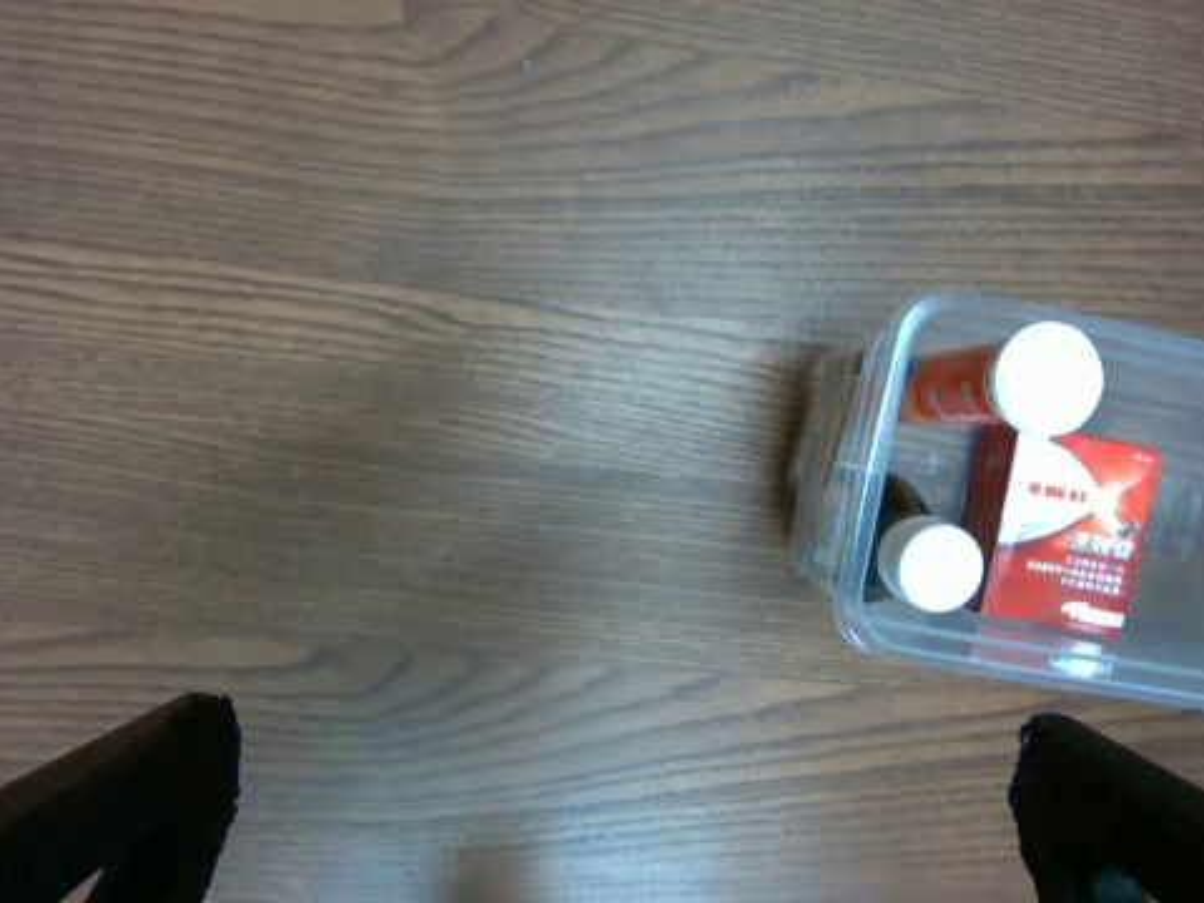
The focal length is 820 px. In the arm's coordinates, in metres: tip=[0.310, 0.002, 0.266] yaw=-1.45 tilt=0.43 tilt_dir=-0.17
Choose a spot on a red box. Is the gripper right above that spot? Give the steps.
Red box: at (1062, 490)
Spot straight below the gripper: (542, 501)
Error right in the image ≈ 0.226 m
Error up in the image ≈ 0.008 m
Image right, in the arm's axes = (cos(yaw), sin(yaw)) = (cos(-1.45), sin(-1.45)) = (0.121, -0.993)
Image up, in the arm's axes = (-sin(yaw), cos(yaw)) = (0.993, 0.121)
Move = error right · image right + error up · image up = 0.226 · (0.121, -0.993) + 0.008 · (0.993, 0.121) = (0.035, -0.223) m
Goal = tip + move = (0.310, 0.002) + (0.035, -0.223) = (0.345, -0.221) m
Length of the move = √(0.035² + (-0.223)²) = 0.226 m
Lined up (within 0.02 m)? 0.226 ≥ 0.02, so no
